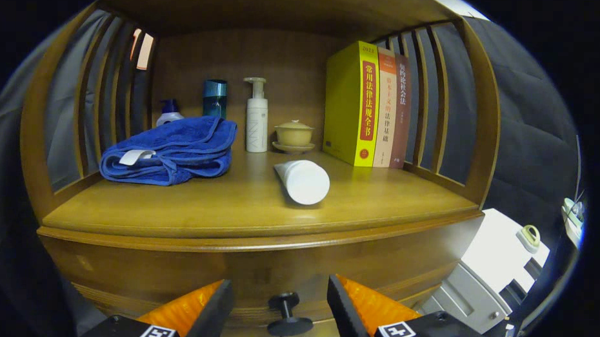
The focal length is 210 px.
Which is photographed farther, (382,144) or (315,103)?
(315,103)

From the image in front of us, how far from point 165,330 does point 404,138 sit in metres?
0.53

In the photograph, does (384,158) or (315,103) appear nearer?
(384,158)

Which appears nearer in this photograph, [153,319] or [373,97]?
[153,319]

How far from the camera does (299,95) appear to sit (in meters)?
0.57

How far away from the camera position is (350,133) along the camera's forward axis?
0.46 meters

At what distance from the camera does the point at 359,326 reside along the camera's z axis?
0.227 ft

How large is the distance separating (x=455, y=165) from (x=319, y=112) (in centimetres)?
98.9

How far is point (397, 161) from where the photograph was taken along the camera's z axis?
1.535 feet

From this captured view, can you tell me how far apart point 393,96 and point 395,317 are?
46.8 cm

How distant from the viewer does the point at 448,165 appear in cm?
107.6

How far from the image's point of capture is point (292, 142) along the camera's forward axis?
1.690 ft

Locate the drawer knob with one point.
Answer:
(286,314)

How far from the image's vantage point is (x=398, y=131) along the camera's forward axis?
1.466 feet

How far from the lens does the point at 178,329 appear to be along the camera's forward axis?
57 millimetres

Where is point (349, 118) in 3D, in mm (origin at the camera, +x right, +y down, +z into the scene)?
(111, -132, 457)

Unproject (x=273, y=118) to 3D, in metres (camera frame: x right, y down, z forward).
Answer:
(-0.072, -0.163, 0.581)

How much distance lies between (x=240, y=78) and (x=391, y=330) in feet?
2.03
